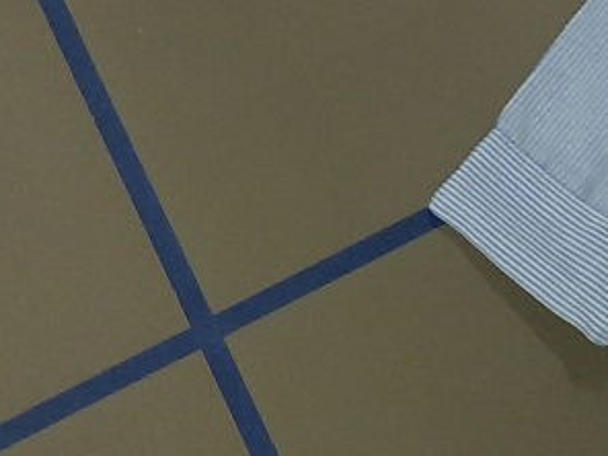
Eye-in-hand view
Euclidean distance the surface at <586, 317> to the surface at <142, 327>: 178 mm
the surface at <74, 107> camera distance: 419 mm
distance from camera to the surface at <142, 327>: 401 mm
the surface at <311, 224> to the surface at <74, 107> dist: 113 mm
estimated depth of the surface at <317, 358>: 388 mm
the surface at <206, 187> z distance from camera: 406 mm
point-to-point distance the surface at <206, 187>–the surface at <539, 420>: 166 mm
